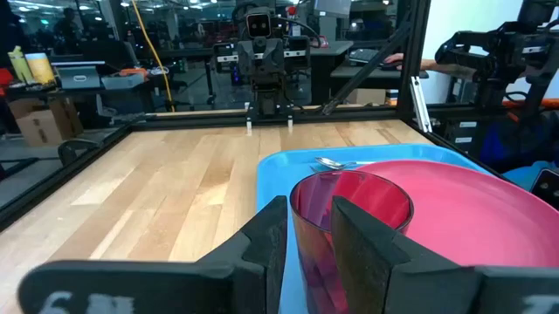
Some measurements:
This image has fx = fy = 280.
[request] Could you check which is nearer to the camera, the spot at (286, 295) or the spot at (362, 63)?
[reply] Going with the spot at (286, 295).
[request] Range to the spot at (190, 62)?
[reply] Somewhere near 346.9 centimetres.
[request] Say how much deeper the spot at (349, 49) sits than the spot at (402, 182).
[reply] Estimated 107.0 centimetres.
[request] Nearer to camera: the spot at (239, 64), or the spot at (50, 210)?
[reply] The spot at (50, 210) sits closer.
[request] What's the 3D distance the spot at (286, 295) to the spot at (402, 182)?
[reply] About 25.3 centimetres, straight-line.
